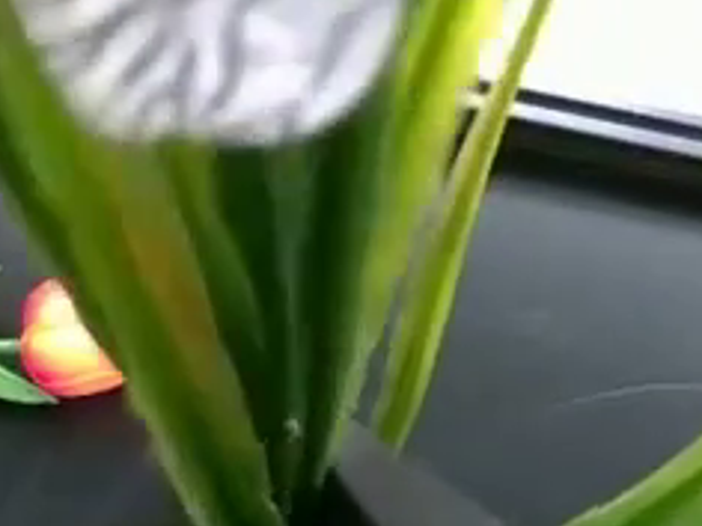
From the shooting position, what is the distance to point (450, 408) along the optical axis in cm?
30.9

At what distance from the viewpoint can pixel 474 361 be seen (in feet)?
1.047

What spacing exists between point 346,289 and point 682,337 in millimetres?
280

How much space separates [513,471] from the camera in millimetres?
303

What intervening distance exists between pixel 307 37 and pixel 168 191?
0.016 meters

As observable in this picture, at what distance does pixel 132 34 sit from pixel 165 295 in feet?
0.071

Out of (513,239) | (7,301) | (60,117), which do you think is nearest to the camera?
(60,117)

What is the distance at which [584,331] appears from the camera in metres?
0.333

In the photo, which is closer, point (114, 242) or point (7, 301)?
point (114, 242)

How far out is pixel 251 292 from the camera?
8.0 centimetres

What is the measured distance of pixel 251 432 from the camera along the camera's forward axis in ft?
0.277

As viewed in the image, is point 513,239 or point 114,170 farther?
point 513,239

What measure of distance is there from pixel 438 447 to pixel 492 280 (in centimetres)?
6.3

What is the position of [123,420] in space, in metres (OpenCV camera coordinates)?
(-0.069, 0.048, 0.284)

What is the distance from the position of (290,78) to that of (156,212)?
0.049ft

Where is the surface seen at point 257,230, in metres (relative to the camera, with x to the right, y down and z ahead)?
(-0.008, -0.003, 0.077)

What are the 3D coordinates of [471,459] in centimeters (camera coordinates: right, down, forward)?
(3.5, 6.0, 30.2)

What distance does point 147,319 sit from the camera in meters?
0.077

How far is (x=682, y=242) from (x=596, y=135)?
47 mm

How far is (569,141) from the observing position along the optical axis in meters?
0.361

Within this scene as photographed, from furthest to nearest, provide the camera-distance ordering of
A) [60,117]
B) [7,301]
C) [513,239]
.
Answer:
1. [513,239]
2. [7,301]
3. [60,117]

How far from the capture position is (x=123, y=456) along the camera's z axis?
0.915 feet
